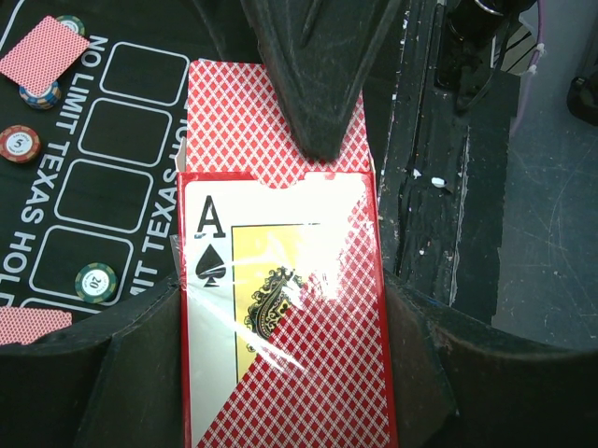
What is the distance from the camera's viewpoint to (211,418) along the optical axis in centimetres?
10.3

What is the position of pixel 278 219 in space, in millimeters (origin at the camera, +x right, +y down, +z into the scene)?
(-4, -2, 116)

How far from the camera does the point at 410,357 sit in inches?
3.68

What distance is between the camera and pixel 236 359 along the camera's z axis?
107mm

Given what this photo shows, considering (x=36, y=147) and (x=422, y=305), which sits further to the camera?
(x=36, y=147)

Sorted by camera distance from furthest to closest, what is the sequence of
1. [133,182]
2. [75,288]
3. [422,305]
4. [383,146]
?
[383,146], [133,182], [75,288], [422,305]

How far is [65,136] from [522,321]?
567 mm

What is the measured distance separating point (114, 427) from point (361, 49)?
120 millimetres

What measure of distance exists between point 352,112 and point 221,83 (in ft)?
0.15

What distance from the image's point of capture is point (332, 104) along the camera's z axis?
11.6 cm

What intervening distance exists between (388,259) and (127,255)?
291 millimetres

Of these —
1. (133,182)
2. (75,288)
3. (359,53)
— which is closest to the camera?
(359,53)

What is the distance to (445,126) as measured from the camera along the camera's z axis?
466 millimetres

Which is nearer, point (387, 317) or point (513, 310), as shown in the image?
point (387, 317)

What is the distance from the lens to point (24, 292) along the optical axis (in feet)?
1.23

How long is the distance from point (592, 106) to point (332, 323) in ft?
1.75

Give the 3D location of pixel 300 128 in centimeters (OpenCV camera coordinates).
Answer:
(0.3, -3.1, 11.6)

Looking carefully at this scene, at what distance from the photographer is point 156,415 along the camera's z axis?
0.09 m

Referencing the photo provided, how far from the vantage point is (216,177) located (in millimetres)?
118

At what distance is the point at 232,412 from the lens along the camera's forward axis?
0.343 feet

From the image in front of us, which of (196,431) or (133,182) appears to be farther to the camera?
(133,182)

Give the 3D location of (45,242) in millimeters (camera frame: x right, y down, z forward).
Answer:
(-264, 16, 387)
